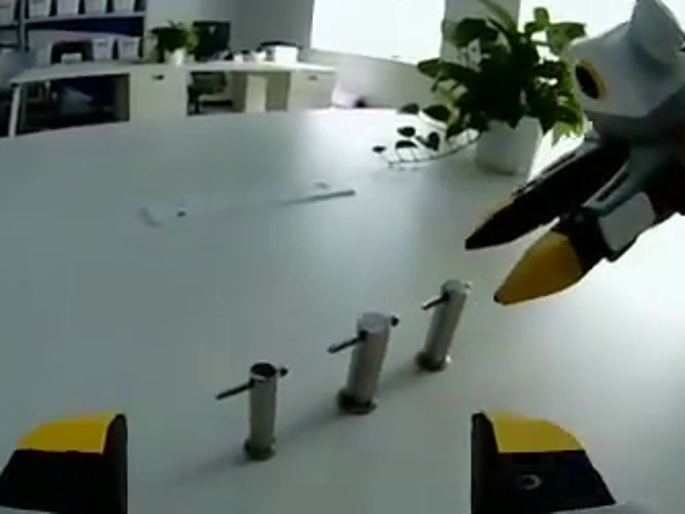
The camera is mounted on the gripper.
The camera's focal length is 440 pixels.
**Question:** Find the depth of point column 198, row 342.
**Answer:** 0.300 m

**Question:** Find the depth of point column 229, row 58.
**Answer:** 3.572 m

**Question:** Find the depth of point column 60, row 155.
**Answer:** 0.648 m

